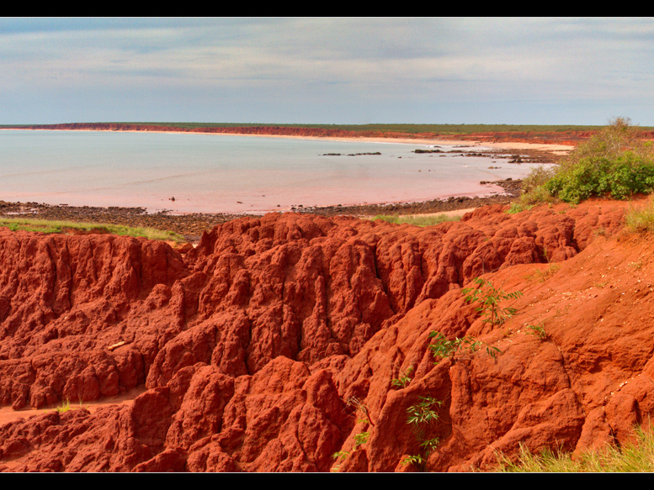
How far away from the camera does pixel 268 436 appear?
19.0 ft

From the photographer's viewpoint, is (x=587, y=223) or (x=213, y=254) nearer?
(x=587, y=223)

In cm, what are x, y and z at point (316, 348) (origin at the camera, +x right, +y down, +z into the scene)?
(-14, 141, 809)

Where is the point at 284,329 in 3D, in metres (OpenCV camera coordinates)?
(-0.58, 1.16, 8.22)

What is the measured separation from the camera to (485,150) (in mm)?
73189

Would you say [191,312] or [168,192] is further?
[168,192]

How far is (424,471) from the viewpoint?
4506 millimetres

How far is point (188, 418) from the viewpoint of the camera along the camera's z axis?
6.22 meters

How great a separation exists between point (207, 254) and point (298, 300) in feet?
6.92

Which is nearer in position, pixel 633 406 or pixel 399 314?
pixel 633 406

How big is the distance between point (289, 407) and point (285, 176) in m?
39.0

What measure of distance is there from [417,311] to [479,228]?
2.52 metres

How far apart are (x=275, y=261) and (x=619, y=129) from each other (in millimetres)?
15759

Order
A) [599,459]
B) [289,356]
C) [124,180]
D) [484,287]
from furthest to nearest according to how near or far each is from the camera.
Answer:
[124,180] → [289,356] → [484,287] → [599,459]

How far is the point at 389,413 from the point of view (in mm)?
4666

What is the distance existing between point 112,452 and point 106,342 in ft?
9.81

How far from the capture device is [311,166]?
53.4m

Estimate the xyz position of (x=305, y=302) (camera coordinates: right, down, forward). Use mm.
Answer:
(-294, 839, 8568)

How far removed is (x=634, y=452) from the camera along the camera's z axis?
3.51 meters

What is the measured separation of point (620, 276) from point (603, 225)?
2.95 m

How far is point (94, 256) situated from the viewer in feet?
32.1

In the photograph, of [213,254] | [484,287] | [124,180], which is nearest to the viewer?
[484,287]

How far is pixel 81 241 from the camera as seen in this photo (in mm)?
9947
